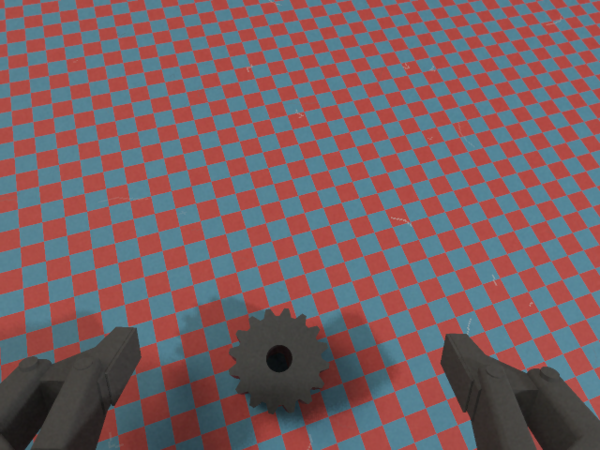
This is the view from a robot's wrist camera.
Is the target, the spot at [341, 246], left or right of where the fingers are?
Right.
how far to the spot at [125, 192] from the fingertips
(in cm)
10.2 cm.
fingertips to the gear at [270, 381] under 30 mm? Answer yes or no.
Yes.
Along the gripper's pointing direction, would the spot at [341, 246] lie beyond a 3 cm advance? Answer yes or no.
Yes.
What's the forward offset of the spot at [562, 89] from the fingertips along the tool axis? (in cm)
12.7 cm.
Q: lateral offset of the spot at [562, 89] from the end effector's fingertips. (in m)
Right 0.148 m.
